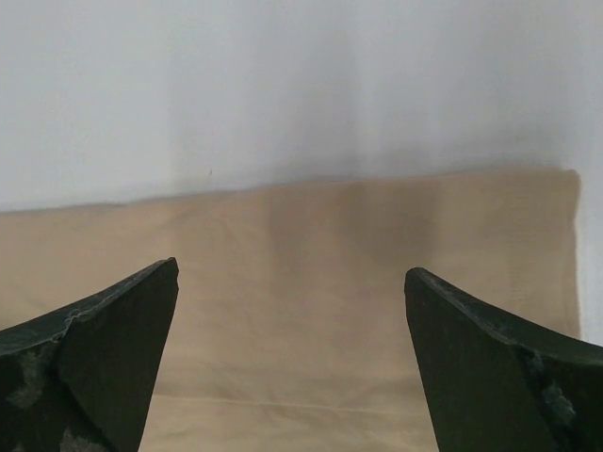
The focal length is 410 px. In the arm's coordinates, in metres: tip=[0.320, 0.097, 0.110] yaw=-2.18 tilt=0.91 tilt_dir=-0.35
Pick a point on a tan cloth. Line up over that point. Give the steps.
Tan cloth: pixel (290, 377)
Where the gripper would land: (343, 254)
Error right in the image ≈ -0.034 m
Error up in the image ≈ -0.077 m
Image right, in the arm's axes = (cos(yaw), sin(yaw)) = (cos(-2.18), sin(-2.18)) = (-0.572, -0.820)
Image up, in the arm's axes = (-sin(yaw), cos(yaw)) = (0.820, -0.572)
Move = error right · image right + error up · image up = -0.034 · (-0.572, -0.820) + (-0.077) · (0.820, -0.572) = (-0.044, 0.072) m
New position = tip + move = (0.320, 0.097) + (-0.044, 0.072) = (0.276, 0.169) m
Length of the move = √((-0.044)² + 0.072²) = 0.084 m
Already lined up (within 0.02 m)? 0.084 ≥ 0.02, so no
